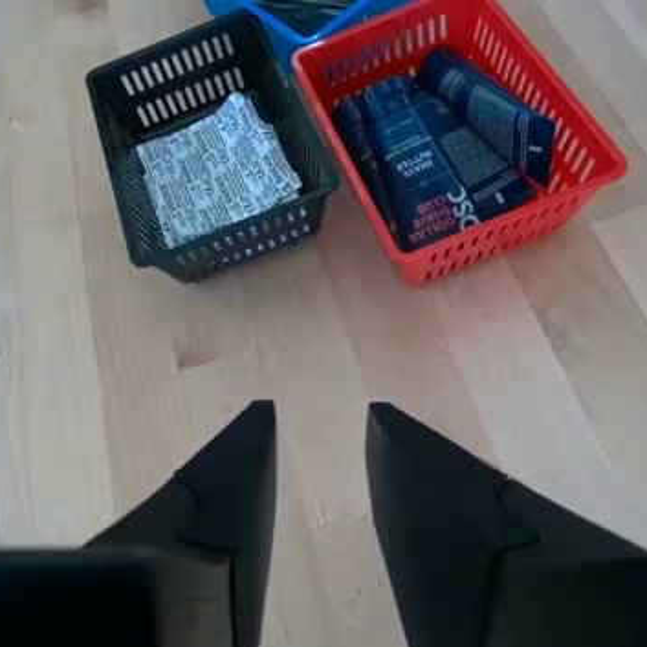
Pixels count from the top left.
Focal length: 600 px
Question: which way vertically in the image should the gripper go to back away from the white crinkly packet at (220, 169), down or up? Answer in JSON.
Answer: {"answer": "down"}

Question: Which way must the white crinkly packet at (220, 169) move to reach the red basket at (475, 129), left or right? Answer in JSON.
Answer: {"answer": "right"}

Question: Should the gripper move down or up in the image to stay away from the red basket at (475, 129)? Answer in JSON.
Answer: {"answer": "down"}

